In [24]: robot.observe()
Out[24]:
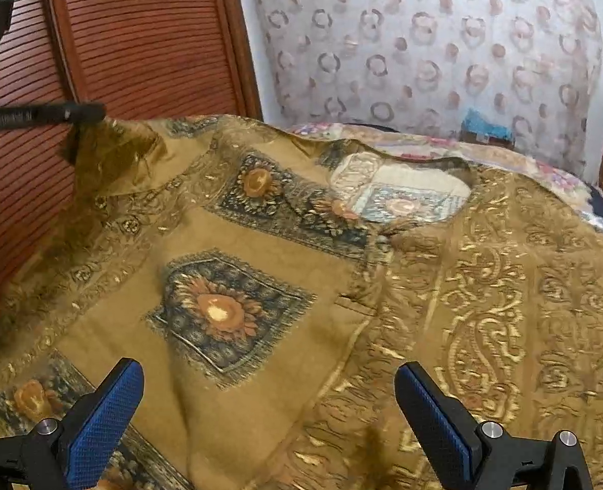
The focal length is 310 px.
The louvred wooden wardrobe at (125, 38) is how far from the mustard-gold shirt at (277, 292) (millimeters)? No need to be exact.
Approx. 951 millimetres.
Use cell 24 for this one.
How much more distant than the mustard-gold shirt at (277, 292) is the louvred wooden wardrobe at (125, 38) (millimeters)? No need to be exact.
Approx. 468 millimetres.
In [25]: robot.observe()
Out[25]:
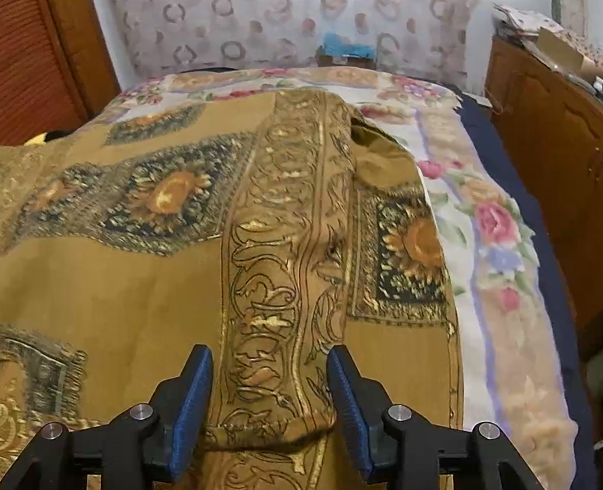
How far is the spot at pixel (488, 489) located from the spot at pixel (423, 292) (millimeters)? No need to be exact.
Approx. 103 millimetres.
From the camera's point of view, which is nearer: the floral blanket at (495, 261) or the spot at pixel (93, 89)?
The floral blanket at (495, 261).
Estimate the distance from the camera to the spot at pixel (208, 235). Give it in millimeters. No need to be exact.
Approx. 136 millimetres.
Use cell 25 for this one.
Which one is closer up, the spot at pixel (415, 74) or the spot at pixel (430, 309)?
The spot at pixel (430, 309).
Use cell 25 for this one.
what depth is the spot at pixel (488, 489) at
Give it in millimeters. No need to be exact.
Approx. 43 millimetres.
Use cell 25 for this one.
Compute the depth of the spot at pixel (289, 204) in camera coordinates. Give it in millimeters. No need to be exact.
Approx. 140 millimetres.
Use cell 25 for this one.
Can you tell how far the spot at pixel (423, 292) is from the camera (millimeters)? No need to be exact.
Approx. 140 millimetres.
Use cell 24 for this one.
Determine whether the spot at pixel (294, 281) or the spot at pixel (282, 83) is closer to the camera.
The spot at pixel (294, 281).
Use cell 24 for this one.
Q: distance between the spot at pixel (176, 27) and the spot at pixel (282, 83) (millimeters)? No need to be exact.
Approx. 1298 millimetres.
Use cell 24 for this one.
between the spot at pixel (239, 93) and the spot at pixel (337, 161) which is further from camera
The spot at pixel (239, 93).
